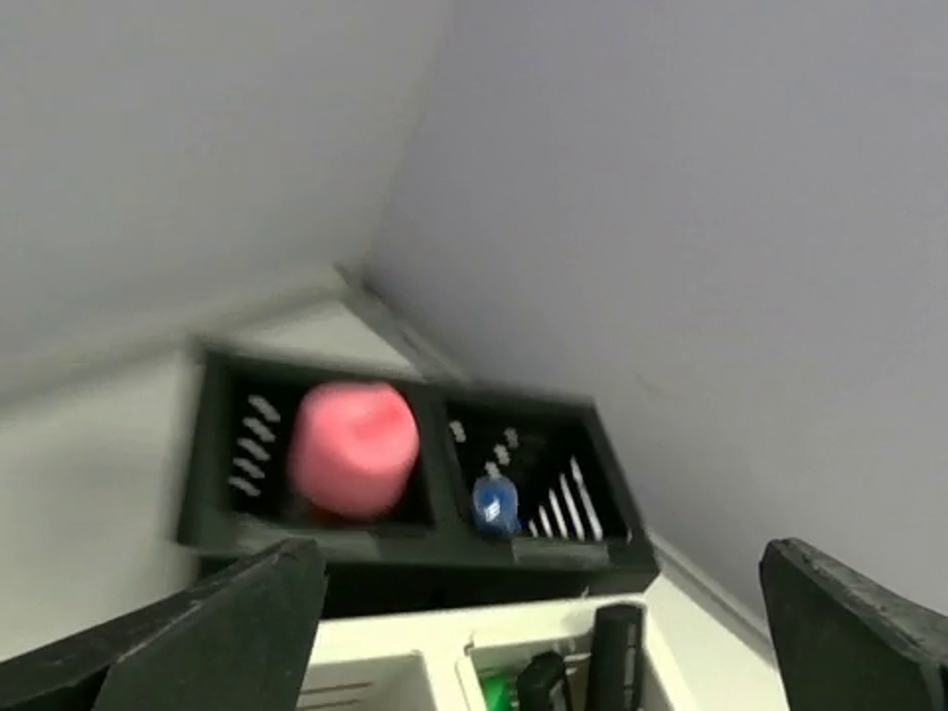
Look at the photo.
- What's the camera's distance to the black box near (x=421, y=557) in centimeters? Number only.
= 29
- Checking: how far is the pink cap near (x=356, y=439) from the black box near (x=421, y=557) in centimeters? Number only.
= 5
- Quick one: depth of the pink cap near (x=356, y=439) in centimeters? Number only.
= 28
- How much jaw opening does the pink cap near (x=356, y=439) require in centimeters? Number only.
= 5
